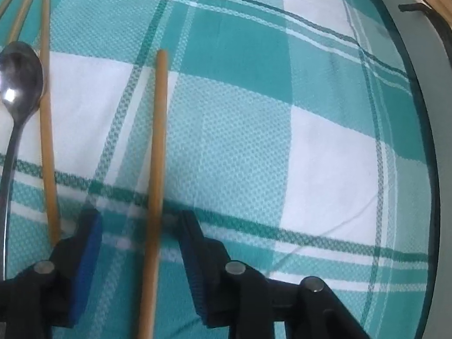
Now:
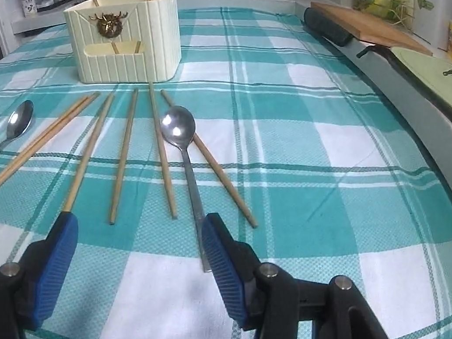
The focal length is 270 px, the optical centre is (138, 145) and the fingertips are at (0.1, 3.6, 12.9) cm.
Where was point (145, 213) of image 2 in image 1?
out of view
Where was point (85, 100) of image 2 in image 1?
out of view
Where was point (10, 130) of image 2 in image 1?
out of view
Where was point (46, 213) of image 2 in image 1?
out of view
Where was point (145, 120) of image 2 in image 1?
out of view
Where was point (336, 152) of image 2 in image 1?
[305, 194]
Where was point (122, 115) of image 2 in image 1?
out of view
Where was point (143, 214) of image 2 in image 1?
out of view
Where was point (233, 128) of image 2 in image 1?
[123, 88]
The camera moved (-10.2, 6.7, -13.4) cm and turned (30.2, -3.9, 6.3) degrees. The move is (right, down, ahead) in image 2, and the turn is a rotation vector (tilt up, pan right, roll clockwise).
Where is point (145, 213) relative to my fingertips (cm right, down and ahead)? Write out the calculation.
Same point in image 1: out of view, so can't triangulate
Estimated depth ≈ 21.1 cm
Right of the camera ≈ 0.6 cm
Down from the camera ≈ 5.5 cm
Offset = (right, down, depth) - fingertips = (0.6, 5.5, 21.1) - (0.1, 3.6, 12.9) = (0.5, 1.9, 8.2) cm
Between the fingers? no
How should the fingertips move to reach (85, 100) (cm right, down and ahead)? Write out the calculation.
Same point in image 1: out of view, so can't triangulate
Estimated depth ≈ 36.9 cm
Right of the camera ≈ -7.3 cm
Down from the camera ≈ -6.3 cm
Offset = (right, down, depth) - fingertips = (-7.3, -6.3, 36.9) - (0.1, 3.6, 12.9) = (-7.4, -9.9, 24.0) cm
Between the fingers? no
